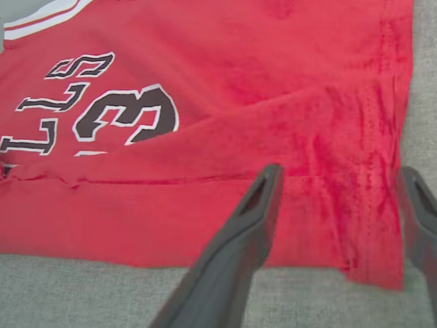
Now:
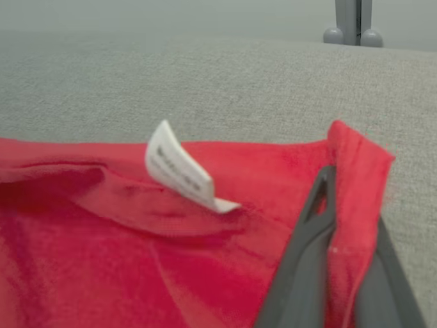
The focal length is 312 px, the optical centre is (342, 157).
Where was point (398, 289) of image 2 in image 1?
on the gripper
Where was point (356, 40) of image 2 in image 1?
out of view
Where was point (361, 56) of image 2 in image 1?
out of view
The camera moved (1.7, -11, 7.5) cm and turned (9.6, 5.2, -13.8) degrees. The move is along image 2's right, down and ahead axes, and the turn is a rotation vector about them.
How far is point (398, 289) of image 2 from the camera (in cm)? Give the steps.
Match in image 1: it moves with the camera, so can't triangulate
Estimated depth ≈ 6.1 cm
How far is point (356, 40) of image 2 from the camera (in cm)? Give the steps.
Match in image 1: out of view, so can't triangulate
Estimated depth ≈ 57.1 cm
